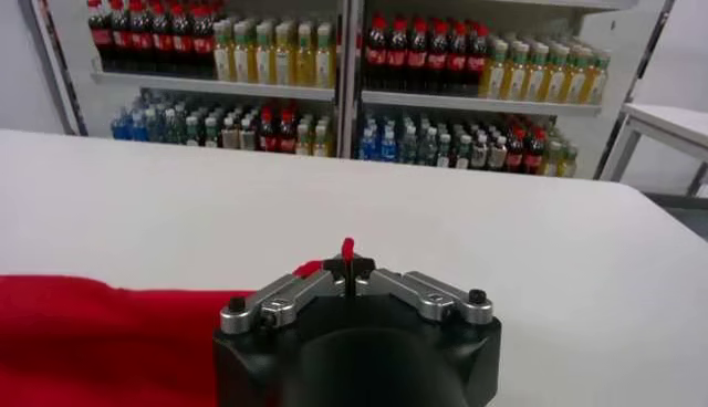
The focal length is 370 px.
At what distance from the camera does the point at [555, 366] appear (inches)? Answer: approx. 11.5 in
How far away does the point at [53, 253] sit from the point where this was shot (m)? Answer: approx. 0.368 m
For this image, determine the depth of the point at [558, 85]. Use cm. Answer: approx. 131.1 cm
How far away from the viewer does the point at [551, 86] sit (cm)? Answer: approx. 131.4 cm
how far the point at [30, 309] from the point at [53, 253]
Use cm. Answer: approx. 10.3 cm
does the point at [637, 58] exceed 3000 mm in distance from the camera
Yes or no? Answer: no
